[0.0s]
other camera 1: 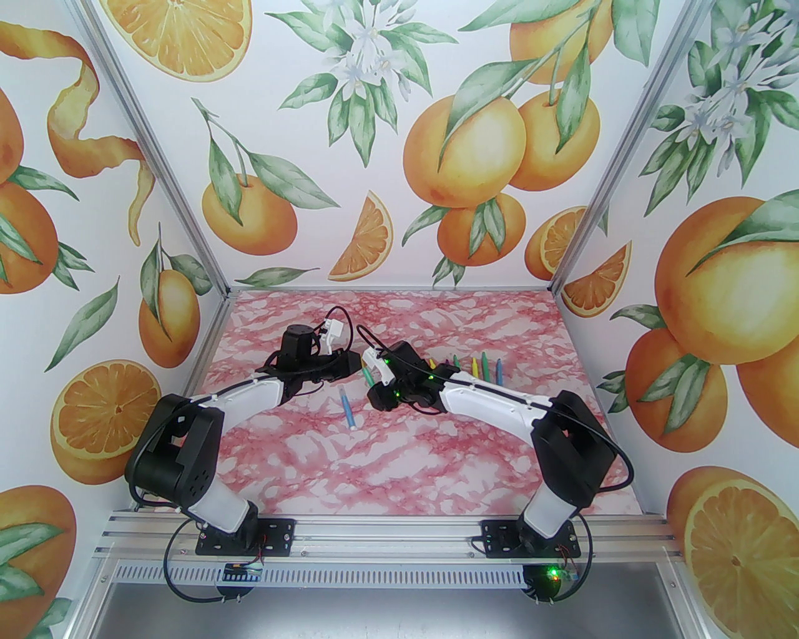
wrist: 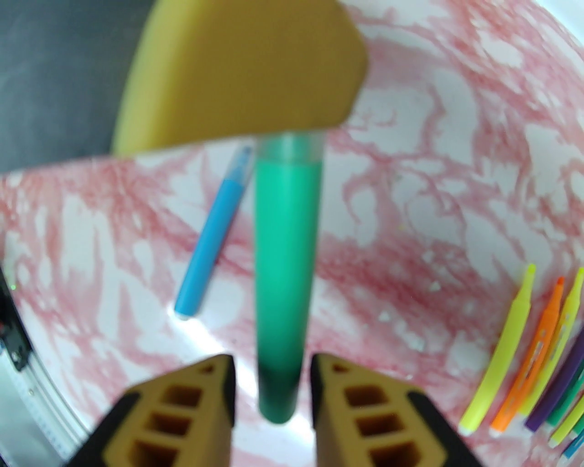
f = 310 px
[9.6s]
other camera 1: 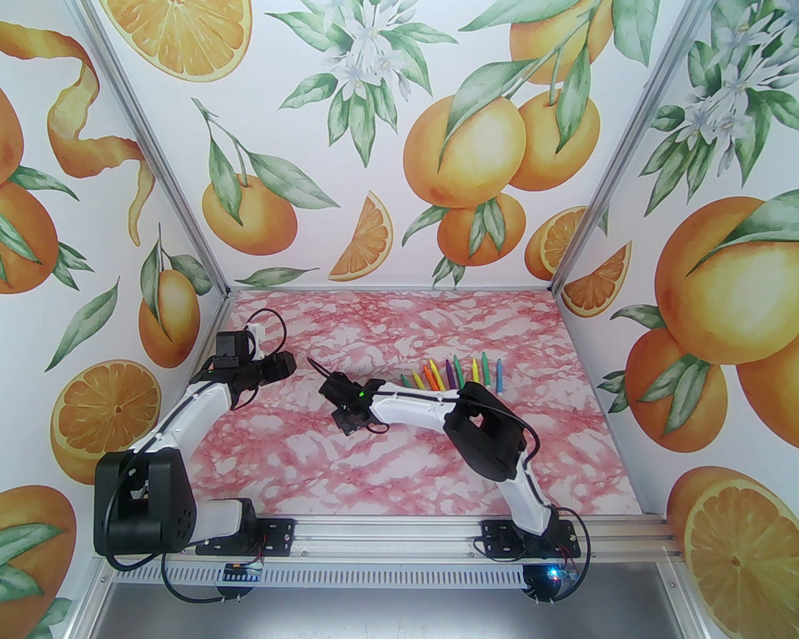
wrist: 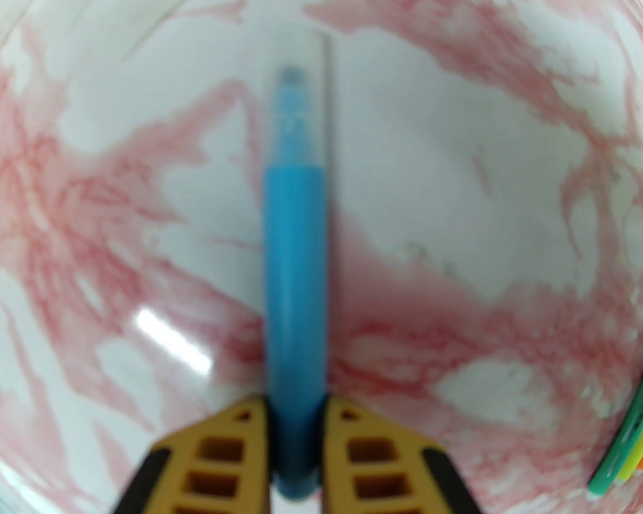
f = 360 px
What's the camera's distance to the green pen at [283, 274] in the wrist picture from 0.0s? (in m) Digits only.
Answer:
0.073
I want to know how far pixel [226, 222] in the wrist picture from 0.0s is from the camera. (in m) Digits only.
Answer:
0.190
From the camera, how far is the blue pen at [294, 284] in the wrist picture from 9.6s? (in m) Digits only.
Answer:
0.081
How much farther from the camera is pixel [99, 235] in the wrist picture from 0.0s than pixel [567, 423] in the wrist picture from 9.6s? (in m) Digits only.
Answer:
0.120
